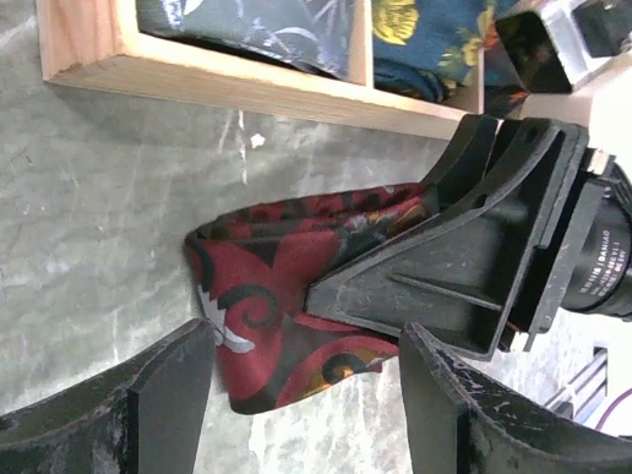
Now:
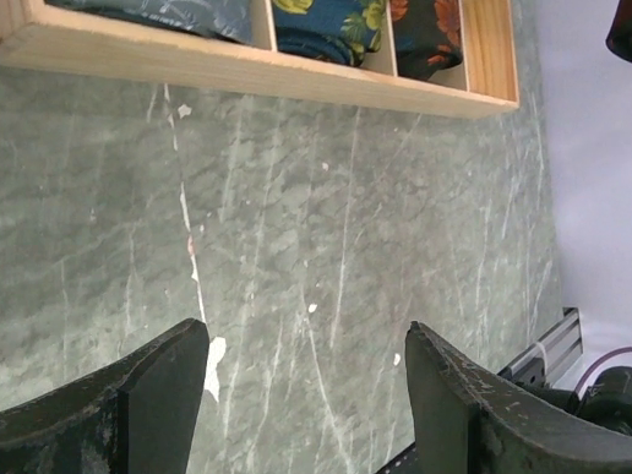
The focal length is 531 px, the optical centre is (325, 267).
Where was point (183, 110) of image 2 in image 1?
[256, 140]
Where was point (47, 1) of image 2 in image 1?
[141, 29]
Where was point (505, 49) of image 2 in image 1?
hidden
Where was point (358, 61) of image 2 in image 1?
[446, 97]
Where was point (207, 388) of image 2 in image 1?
[252, 448]
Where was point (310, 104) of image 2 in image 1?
[382, 134]
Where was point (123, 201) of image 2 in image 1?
[185, 243]
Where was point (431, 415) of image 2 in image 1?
on the gripper
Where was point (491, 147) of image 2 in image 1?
hidden
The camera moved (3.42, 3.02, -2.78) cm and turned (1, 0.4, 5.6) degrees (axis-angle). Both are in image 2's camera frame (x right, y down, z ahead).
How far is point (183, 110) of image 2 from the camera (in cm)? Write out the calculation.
Same point in image 1: (256, 140)
Lens distortion: small
Without the rotation = (256, 140) rotated by (-1, -0.4, -5.6) degrees = (241, 157)
Parallax in x = 241 - 183 = 58 px
Pixels from centre = 241 - 325 = -84 px
Depth = (focal length * move right - pixels from centre * move ahead) / parallax = (531 * 3.42 - (-84) * (-2.78)) / 58 = (1816.02 - 233.52) / 58 = 1582.5 / 58 = 27.3 cm
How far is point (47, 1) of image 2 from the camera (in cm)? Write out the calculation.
Same point in image 1: (141, 29)
Lens distortion: small
Without the rotation = (141, 29) rotated by (-1, -0.4, -5.6) degrees = (116, 59)
Parallax in x = 116 - 47 = 69 px
Pixels from centre = 116 - 325 = -209 px
Depth = (focal length * move right - pixels from centre * move ahead) / parallax = (531 * 3.42 - (-209) * (-2.78)) / 69 = (1816.02 - 581.02) / 69 = 1235 / 69 = 17.9 cm
